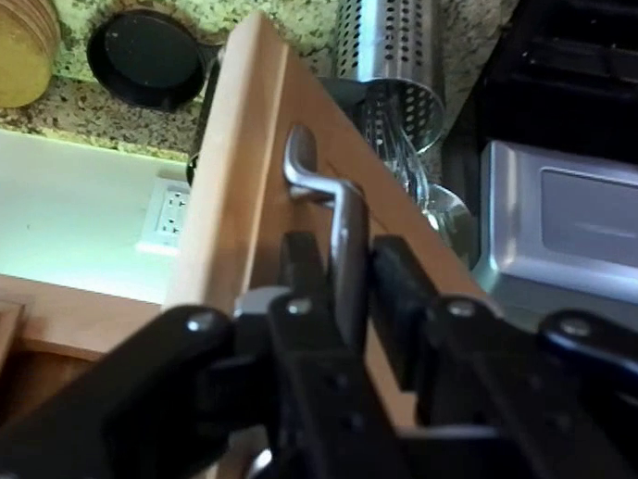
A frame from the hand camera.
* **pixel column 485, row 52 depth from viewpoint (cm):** 85.3
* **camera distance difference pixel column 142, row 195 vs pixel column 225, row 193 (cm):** 67.2
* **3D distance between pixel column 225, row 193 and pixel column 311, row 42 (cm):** 70.3
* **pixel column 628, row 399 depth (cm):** 12.0
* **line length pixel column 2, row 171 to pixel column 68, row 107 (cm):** 12.8
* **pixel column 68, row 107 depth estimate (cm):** 89.2
